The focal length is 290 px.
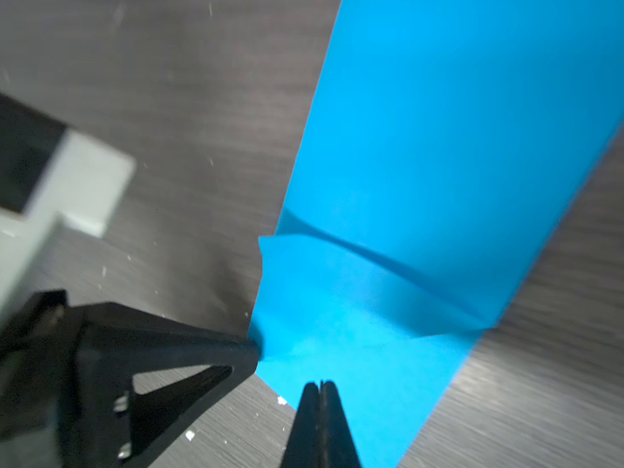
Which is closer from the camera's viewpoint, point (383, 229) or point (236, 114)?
point (383, 229)

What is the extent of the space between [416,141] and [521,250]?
0.169 ft

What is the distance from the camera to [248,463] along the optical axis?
187 millimetres

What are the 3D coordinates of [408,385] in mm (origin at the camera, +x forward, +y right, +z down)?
(123, 42, 62)

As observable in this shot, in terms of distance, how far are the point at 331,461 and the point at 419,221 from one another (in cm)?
8.0

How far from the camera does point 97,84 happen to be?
20.7 cm

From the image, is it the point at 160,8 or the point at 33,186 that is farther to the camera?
the point at 160,8

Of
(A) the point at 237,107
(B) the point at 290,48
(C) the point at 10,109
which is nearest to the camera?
(C) the point at 10,109

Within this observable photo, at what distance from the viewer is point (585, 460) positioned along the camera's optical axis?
9.5 centimetres

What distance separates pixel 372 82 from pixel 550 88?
0.192ft

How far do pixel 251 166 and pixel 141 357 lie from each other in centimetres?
9.2

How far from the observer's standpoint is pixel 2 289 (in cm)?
9.4

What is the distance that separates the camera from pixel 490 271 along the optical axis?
101mm

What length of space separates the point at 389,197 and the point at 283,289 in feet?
0.231

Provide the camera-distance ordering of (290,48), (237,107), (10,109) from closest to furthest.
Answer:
1. (10,109)
2. (290,48)
3. (237,107)

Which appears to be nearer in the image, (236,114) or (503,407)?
(503,407)

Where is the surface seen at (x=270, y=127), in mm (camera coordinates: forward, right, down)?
(139, -20, -48)

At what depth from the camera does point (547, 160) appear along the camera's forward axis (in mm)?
88

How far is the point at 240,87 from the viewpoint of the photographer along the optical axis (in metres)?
0.144

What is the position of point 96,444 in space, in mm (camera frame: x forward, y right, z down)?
(113, -81, 75)

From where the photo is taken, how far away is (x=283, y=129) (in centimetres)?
13.5

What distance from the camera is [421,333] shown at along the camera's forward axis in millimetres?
117

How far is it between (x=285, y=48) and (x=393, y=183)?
0.076m
